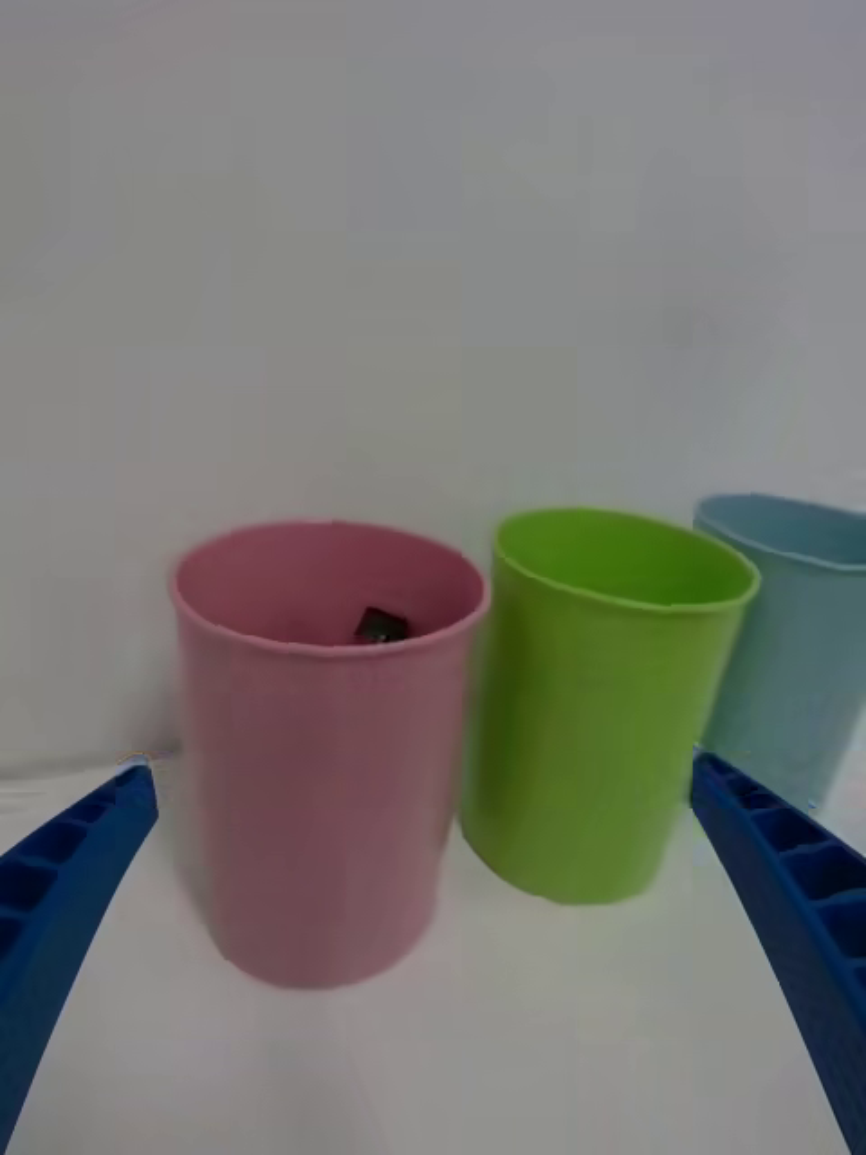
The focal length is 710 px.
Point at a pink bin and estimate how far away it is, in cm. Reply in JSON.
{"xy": [332, 758], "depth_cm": 32.3}
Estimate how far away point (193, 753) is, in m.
0.362
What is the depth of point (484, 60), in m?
0.435
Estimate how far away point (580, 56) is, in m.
0.449
